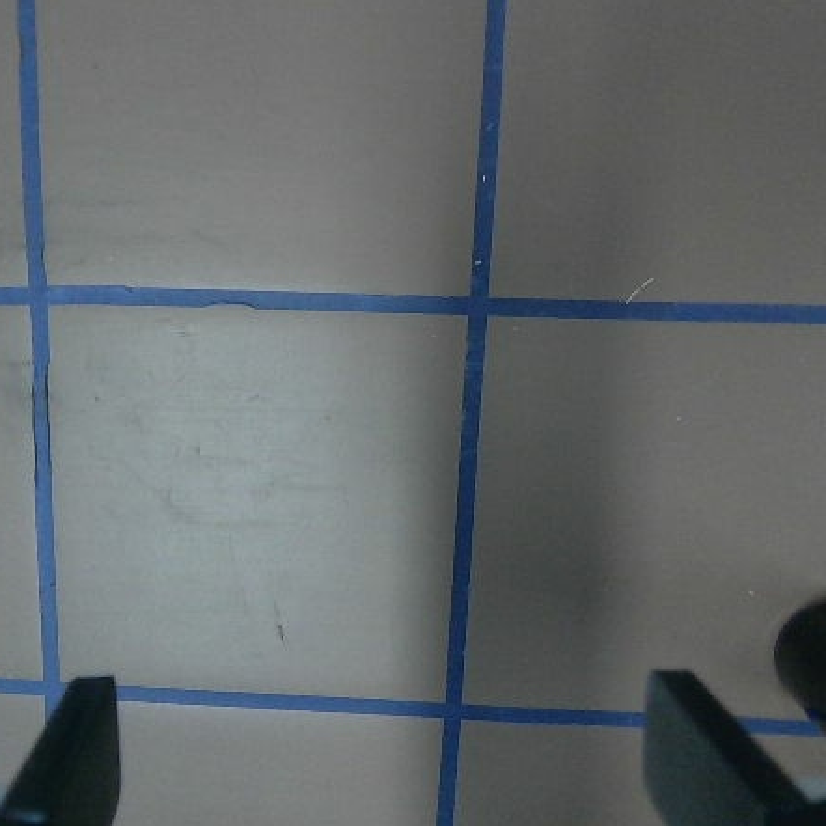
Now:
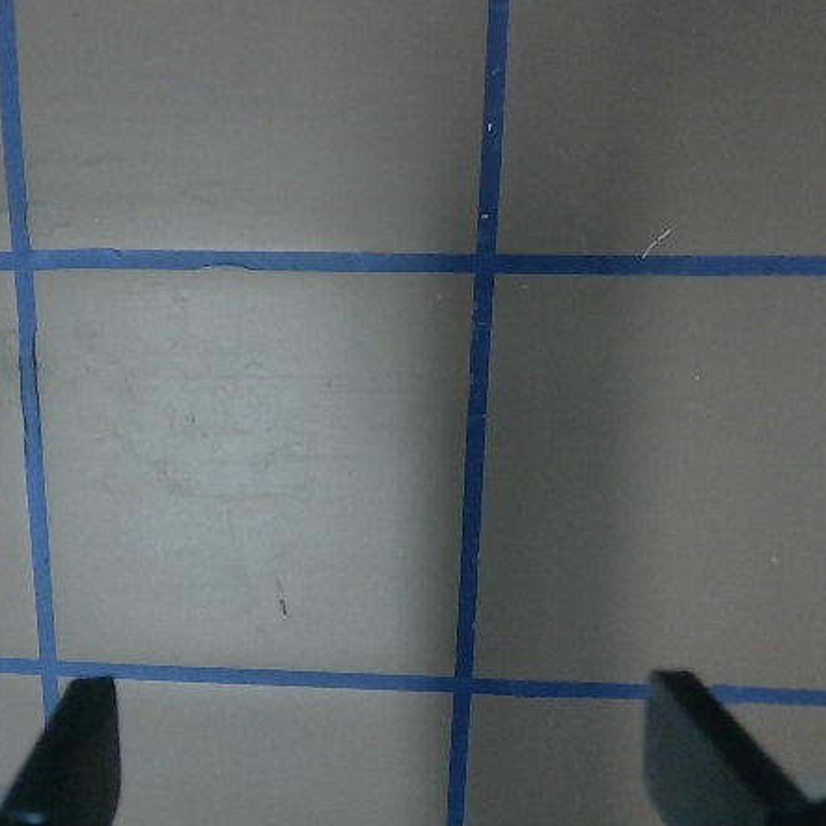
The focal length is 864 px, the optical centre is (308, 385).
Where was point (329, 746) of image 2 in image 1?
[322, 770]
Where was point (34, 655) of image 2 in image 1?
[37, 676]
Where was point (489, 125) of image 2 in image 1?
[483, 177]
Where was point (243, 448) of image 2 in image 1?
[245, 478]
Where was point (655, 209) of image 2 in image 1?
[639, 258]
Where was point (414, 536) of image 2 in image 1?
[408, 565]
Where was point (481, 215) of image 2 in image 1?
[475, 260]
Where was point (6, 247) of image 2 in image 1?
[22, 282]
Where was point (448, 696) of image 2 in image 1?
[438, 721]
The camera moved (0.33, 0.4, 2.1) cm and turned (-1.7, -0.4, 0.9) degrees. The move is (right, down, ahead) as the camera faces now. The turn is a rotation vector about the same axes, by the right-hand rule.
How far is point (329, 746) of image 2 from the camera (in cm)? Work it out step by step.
Same point in image 1: (322, 770)
Lens distortion: small
Corrected for the turn = (322, 770) rotated by (1.7, 0.4, -0.9) degrees = (334, 739)
Disparity in y = 739 − 746 = -7 px, too small to triangulate
Estimated depth ≈ 50.2 cm
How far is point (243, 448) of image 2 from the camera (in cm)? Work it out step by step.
Same point in image 1: (245, 478)
Lens distortion: small
Corrected for the turn = (245, 478) rotated by (1.7, 0.4, -0.9) degrees = (252, 453)
Disparity in x = 252 − 243 = 9 px, too small to triangulate
Estimated depth ≈ 46.5 cm
